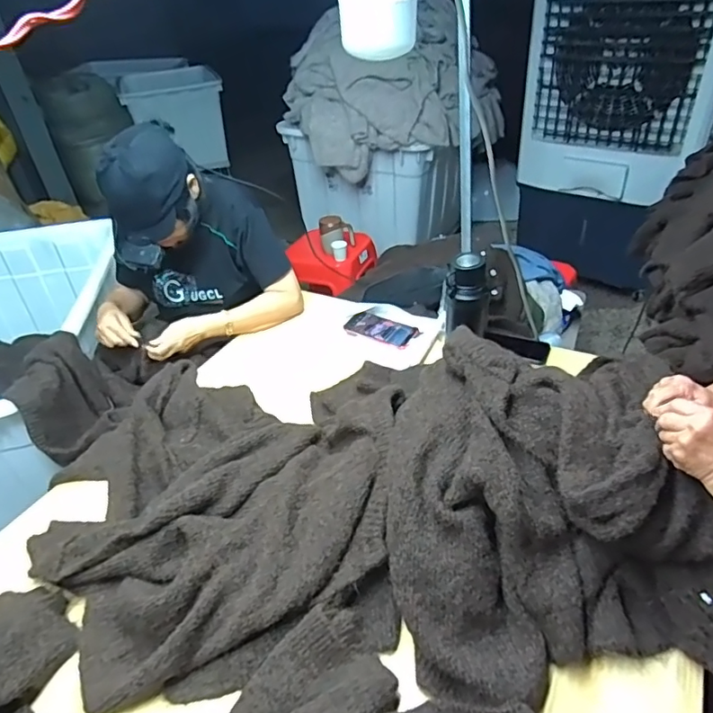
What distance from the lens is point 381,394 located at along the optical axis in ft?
2.924

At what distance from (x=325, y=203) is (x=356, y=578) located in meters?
1.985

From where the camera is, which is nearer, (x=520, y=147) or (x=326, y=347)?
(x=326, y=347)

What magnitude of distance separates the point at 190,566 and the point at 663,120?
2179 mm

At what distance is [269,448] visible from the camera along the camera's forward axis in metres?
0.863

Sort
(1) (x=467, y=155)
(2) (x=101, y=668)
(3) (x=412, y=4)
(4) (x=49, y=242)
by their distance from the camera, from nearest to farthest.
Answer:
1. (2) (x=101, y=668)
2. (3) (x=412, y=4)
3. (1) (x=467, y=155)
4. (4) (x=49, y=242)

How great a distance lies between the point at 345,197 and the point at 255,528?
1853 millimetres

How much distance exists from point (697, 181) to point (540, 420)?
857 millimetres

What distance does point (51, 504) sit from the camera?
34.95 inches

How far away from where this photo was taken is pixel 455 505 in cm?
67.1

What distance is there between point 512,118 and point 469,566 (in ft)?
7.486

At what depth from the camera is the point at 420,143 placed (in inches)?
80.25

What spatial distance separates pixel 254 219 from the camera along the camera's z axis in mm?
1234

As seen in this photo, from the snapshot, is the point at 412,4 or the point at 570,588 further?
the point at 412,4

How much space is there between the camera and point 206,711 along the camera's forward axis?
2.072 feet

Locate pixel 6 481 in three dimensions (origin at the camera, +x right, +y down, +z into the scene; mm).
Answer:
(-767, 274, 1183)

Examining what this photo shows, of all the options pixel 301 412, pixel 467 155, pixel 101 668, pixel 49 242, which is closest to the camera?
pixel 101 668

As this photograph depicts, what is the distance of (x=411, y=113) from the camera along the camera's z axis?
79.41 inches

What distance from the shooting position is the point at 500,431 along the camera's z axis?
68.8cm

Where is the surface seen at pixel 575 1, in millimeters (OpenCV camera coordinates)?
(808, -1308, 1931)

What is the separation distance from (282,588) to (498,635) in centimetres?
27.3

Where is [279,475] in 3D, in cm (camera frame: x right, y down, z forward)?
(-11.8, 18.1, 81.2)

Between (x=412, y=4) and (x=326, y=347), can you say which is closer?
(x=412, y=4)
